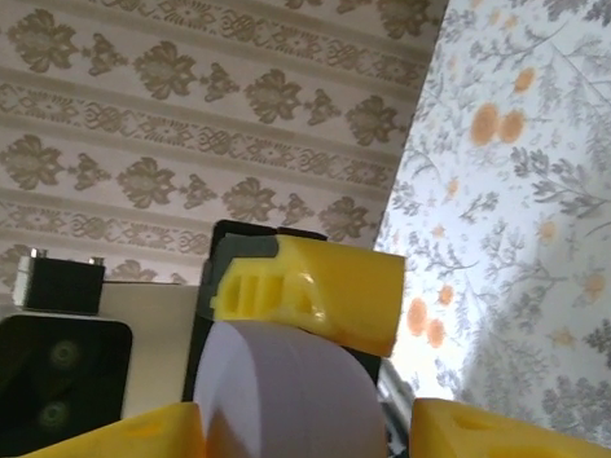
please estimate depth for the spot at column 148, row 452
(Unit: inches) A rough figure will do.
3 inches
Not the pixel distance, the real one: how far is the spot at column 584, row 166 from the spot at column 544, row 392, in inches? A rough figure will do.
6 inches
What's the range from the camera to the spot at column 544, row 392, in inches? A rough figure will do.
14 inches
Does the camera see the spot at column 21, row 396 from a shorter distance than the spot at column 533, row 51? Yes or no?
yes
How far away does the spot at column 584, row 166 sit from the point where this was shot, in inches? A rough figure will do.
14 inches
